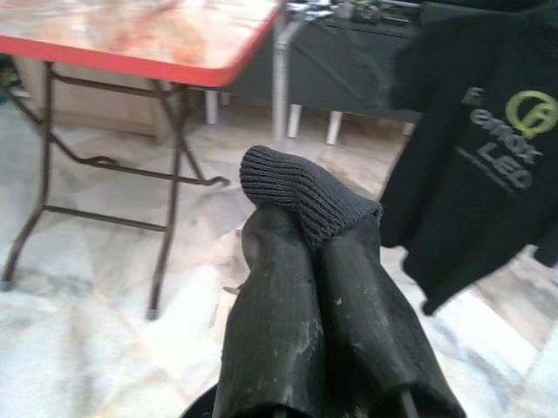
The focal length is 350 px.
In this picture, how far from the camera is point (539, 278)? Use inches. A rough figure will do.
46 inches.
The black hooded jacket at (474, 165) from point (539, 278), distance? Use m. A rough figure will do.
0.82 metres.
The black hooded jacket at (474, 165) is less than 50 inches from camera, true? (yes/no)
Yes.
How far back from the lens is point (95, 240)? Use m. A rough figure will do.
1.08 metres.
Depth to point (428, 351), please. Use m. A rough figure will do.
0.07 metres.
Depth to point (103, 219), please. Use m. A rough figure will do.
0.95 metres.
